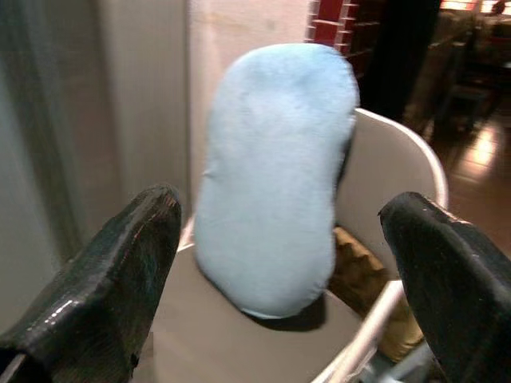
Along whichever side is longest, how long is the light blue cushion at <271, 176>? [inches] 17.0in
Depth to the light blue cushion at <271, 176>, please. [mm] 477mm
